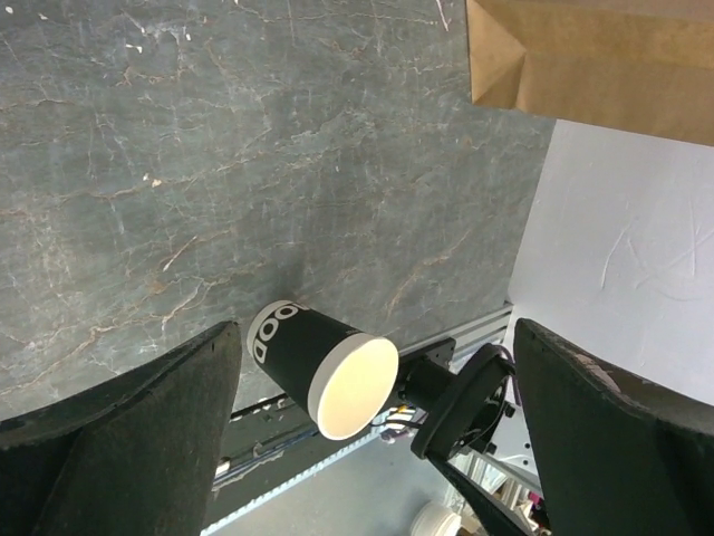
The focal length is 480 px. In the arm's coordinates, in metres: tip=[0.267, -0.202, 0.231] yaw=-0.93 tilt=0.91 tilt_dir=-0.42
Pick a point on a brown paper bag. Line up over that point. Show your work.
Brown paper bag: at (700, 72)
Going straight down, the gripper lands at: (90, 185)
Offset right in the picture ~ 0.420 m
Offset up in the picture ~ 0.043 m
Picture right, in the arm's axes = (cos(yaw), sin(yaw)) = (cos(-0.93), sin(-0.93)) = (0.598, -0.802)
Picture up, in the arm's axes = (-sin(yaw), cos(yaw)) = (0.802, 0.598)
Move = offset right * picture right + offset up * picture up = 0.420 * (0.598, -0.802) + 0.043 * (0.802, 0.598) = (0.286, -0.311) m
Goal = tip + move = (0.267, -0.202) + (0.286, -0.311) = (0.553, -0.513) m
Distance to move = sqrt(0.286**2 + (-0.311)**2) = 0.423 m
Already lined up (within 0.02 m)? 0.423 >= 0.02, so no
